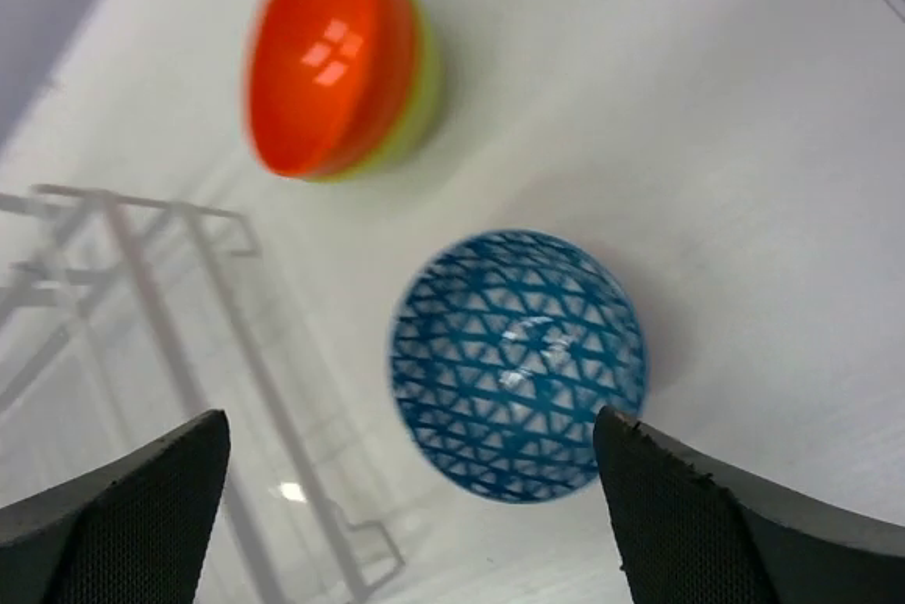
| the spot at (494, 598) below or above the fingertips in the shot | below |
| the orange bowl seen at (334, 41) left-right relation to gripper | left |
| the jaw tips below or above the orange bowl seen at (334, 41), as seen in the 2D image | below |
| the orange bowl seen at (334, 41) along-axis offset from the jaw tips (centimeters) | 24 |
